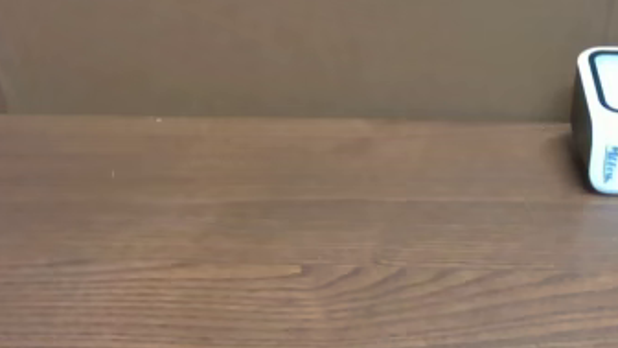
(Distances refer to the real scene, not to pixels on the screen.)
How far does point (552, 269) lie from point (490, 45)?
284 mm

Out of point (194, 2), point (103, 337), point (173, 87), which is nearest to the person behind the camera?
point (103, 337)

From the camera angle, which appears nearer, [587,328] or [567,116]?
[587,328]

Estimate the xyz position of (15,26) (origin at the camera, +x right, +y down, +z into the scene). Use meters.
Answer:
(-0.311, -0.158, 0.710)

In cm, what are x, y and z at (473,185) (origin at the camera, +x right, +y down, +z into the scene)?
(14.0, 0.9, 49.3)

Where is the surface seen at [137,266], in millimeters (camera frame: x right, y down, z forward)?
(-115, 64, 432)

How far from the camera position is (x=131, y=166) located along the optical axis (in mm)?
571

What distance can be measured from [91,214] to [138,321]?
148mm

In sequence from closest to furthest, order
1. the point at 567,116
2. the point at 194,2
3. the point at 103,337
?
1. the point at 103,337
2. the point at 567,116
3. the point at 194,2

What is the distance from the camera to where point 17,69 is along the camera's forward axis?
0.735 m

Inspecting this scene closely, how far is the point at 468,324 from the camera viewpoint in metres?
0.345

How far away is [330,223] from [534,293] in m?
0.163

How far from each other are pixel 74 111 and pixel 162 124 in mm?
147

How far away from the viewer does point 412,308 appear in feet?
1.193

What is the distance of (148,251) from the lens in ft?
1.466

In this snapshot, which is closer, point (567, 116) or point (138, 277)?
point (138, 277)

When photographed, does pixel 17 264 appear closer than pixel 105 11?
Yes

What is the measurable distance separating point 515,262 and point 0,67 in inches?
24.38

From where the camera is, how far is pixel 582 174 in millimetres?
495

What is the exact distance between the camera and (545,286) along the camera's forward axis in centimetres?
37.0

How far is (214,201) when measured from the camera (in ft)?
1.646

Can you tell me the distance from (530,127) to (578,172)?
0.101 meters

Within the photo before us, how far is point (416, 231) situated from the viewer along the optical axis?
43.8cm
